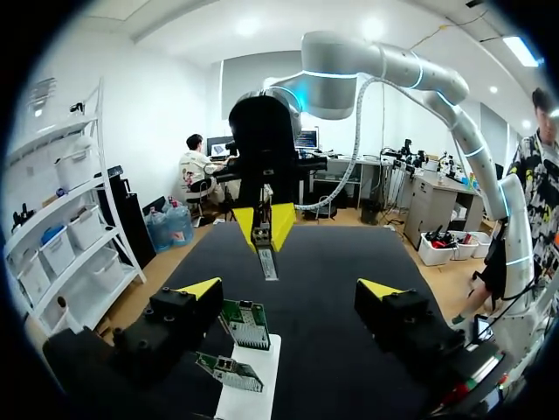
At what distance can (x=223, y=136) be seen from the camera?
2.794 meters

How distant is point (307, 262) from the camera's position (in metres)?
0.481

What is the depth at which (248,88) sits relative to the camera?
2.515m

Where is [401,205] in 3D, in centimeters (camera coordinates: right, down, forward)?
(160.4, -12.6, 225.7)

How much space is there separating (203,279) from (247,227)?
13.62 inches

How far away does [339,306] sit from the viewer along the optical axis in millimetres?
341

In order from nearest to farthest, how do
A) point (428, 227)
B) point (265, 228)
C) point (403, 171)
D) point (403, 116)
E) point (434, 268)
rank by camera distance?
point (265, 228) → point (434, 268) → point (428, 227) → point (403, 171) → point (403, 116)

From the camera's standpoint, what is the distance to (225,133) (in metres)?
2.901

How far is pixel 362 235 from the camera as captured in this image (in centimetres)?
58.3

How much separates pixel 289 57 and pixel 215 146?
196.9 centimetres

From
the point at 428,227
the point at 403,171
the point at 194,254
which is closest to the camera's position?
the point at 194,254

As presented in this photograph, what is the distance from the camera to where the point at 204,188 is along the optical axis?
6.800 feet

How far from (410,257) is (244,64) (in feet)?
11.333

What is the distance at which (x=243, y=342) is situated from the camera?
0.760 feet

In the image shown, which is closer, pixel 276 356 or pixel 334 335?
pixel 276 356

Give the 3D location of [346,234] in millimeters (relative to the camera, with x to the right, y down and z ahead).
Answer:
(195, 70, 594)

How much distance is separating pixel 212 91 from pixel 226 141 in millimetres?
1085

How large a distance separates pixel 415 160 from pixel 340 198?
133.1 centimetres

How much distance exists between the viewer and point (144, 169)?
1746mm

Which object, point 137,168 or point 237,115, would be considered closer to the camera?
point 237,115

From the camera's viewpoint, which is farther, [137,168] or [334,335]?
[137,168]

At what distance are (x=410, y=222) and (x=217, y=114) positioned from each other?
3.422 metres

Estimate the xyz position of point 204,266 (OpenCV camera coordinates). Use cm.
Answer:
(-22.9, 14.4, 45.6)
